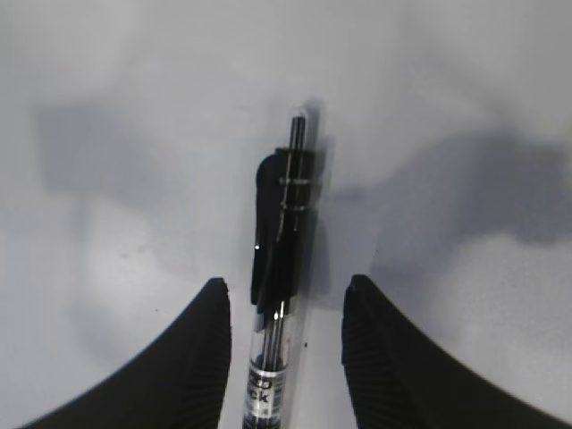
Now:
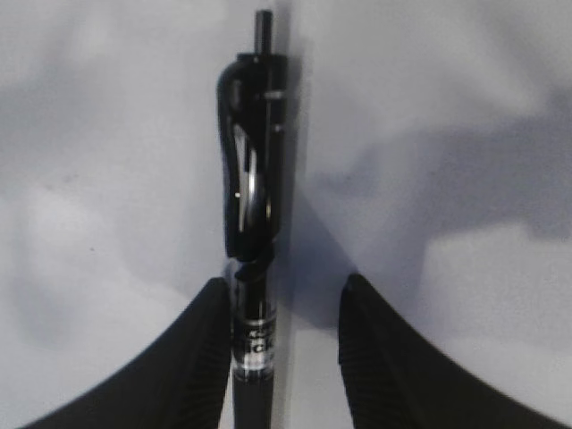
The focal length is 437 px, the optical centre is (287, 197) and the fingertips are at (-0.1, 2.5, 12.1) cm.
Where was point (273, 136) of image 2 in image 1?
[296, 214]
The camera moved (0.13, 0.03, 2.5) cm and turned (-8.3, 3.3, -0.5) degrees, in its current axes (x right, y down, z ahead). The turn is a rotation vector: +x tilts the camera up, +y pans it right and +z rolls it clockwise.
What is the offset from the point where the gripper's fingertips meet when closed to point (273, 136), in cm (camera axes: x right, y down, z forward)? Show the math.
In image 1: (296, 214)
Lens distortion: small
Corrected for the turn = (296, 214) rotated by (8.3, -3.3, 0.5) degrees = (271, 150)
Disparity in y = 150 - 136 = 14 px
Pixels from centre = 150 - 197 = -47 px
Depth = (focal length × move down - pixels from centre × move ahead) / disparity = (437 × 0.03 - (-47) × 2.5) / 14 = (13.11 - (-117.5)) / 14 = 130.61 / 14 = 9.3 cm
Right of the camera = (x - centre x) × depth / focal length = (273 - 287) × 9.3 / 437 = -0.3 cm
Down from the camera = (y - centre y) × depth / focal length = (136 - 197) × 9.3 / 437 = -1.3 cm
Offset = (right, down, depth) - fingertips = (-0.3, -1.3, 9.3) - (-0.1, 2.5, 12.1) = (-0.2, -3.8, -2.8) cm
Between the fingers? no
